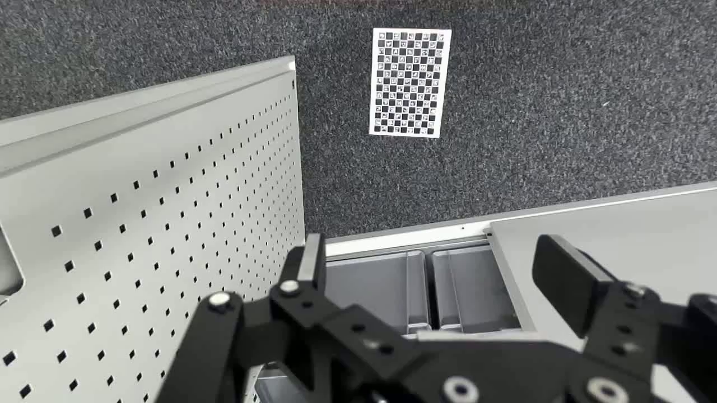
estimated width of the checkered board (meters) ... 0.214
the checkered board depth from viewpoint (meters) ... 1.083
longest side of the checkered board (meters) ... 0.301
